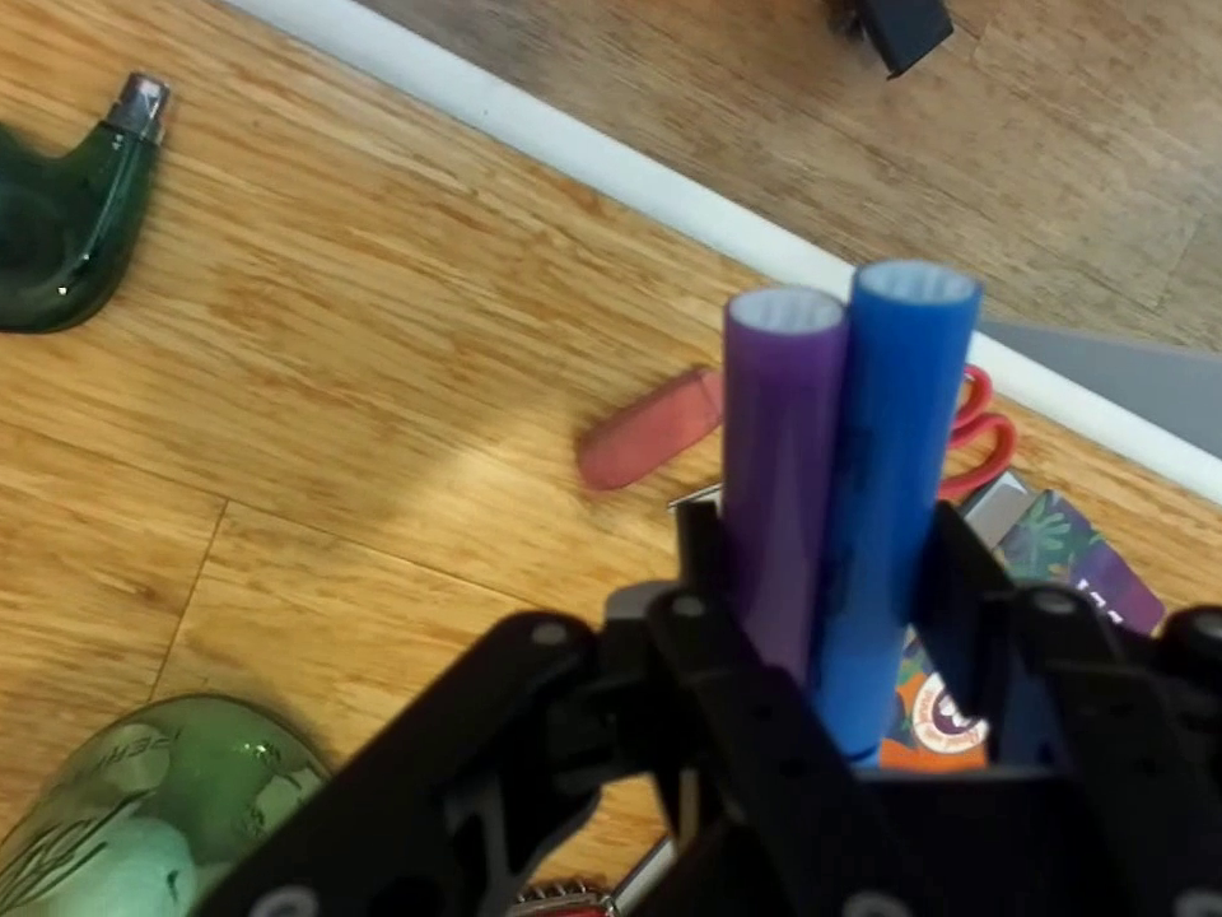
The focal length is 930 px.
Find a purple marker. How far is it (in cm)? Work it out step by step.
Location: (779, 432)
Opposite edges: (722, 480), (829, 489)
Size in the image = sqrt((829 - 722)^2 + (489 - 480)^2) = 107 px
Actual size ≈ 1.6 cm
Depth = focal length * actual size / size in the image = 930 * 1.6 / 107 = 13.9 cm
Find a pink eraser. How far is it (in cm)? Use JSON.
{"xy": [651, 429], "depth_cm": 31.0}
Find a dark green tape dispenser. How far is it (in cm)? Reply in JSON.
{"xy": [15, 242], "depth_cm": 25.3}
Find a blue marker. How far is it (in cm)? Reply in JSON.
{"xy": [905, 409], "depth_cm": 13.5}
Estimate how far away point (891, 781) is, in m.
0.096
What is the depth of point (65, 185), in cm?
26.0
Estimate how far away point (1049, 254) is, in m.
1.154
